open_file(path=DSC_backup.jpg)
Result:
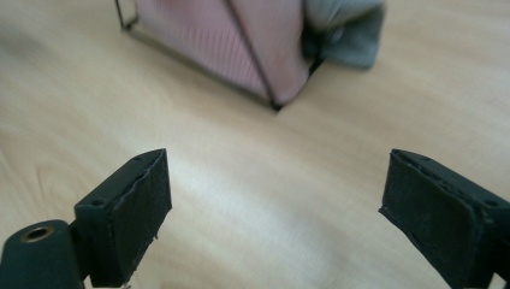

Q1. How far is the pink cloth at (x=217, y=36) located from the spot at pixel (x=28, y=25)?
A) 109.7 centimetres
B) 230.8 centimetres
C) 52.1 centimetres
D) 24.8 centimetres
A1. D

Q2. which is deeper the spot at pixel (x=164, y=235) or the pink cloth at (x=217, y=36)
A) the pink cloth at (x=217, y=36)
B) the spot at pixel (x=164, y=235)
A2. A

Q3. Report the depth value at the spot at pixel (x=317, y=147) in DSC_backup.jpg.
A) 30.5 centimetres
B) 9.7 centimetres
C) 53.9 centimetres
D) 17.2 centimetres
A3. D

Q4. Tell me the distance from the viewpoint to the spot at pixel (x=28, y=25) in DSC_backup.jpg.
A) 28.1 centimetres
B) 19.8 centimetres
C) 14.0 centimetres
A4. A

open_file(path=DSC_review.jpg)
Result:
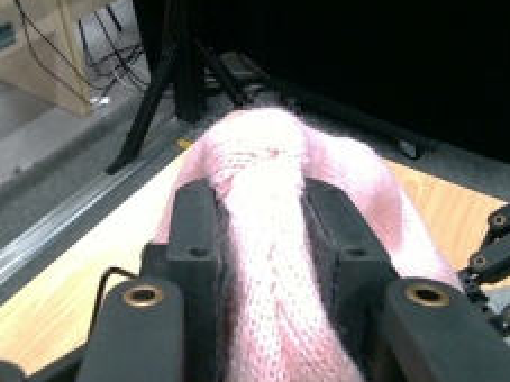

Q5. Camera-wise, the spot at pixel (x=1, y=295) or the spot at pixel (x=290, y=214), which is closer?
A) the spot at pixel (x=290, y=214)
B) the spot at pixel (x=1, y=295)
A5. A

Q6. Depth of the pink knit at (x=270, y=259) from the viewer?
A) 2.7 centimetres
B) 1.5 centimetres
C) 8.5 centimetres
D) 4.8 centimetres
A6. C

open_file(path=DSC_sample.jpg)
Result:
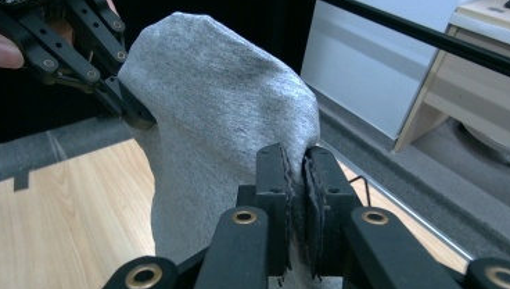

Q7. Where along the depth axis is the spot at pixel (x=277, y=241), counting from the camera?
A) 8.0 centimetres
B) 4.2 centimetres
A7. A

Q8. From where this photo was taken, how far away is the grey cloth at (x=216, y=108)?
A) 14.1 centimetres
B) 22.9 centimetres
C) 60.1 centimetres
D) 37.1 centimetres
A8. A

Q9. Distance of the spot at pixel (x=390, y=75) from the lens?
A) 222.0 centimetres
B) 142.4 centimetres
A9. B

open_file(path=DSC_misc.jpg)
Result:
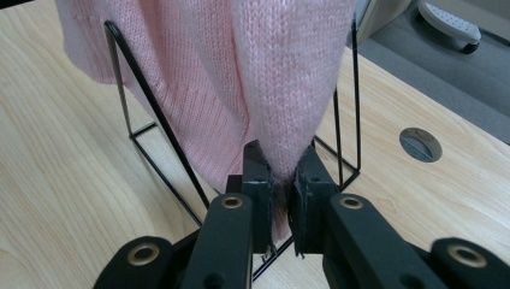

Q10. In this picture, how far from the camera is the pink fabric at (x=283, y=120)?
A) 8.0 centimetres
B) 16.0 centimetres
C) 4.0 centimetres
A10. A

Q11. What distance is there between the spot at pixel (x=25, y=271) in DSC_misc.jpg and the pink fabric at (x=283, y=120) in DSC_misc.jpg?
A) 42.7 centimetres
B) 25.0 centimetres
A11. B

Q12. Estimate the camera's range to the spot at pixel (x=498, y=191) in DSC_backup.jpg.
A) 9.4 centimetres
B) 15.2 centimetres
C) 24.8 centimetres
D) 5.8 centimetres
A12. B

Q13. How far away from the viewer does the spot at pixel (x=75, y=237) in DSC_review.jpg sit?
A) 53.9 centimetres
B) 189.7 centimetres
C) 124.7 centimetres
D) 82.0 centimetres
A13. C

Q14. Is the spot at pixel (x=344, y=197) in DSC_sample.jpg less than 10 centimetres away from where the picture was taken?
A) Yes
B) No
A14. A

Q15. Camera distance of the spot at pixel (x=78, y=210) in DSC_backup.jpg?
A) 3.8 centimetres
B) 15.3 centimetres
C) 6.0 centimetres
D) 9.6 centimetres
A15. C

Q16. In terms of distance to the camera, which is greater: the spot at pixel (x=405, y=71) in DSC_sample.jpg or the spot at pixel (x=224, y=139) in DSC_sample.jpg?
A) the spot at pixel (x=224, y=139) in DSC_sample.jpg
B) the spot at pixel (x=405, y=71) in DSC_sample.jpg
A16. B

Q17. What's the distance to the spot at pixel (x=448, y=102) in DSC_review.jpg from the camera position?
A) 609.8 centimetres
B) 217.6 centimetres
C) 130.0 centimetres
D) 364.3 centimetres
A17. C

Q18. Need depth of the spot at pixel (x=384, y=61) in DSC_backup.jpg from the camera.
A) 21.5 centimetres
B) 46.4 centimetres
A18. A

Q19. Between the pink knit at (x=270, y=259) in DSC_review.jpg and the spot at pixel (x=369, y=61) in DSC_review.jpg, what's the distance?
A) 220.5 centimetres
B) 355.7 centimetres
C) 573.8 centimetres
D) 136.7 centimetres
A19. D

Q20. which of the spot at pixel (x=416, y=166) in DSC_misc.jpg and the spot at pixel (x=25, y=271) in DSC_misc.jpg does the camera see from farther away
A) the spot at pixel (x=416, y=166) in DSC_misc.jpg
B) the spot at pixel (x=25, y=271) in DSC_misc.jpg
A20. A

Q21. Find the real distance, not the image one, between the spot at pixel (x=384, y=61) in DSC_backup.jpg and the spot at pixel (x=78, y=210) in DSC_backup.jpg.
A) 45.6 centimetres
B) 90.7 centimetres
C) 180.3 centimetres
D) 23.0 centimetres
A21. D

